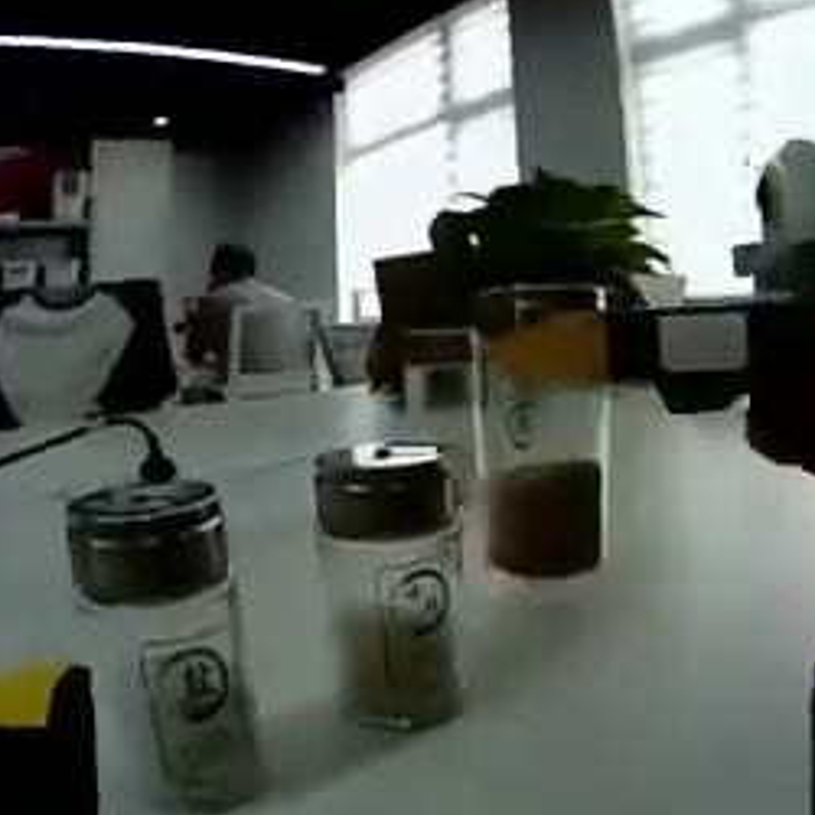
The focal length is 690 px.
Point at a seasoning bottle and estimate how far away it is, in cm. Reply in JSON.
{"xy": [383, 497], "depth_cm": 19.8}
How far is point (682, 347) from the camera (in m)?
0.231
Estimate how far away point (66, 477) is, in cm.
58.7
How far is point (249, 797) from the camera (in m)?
0.161
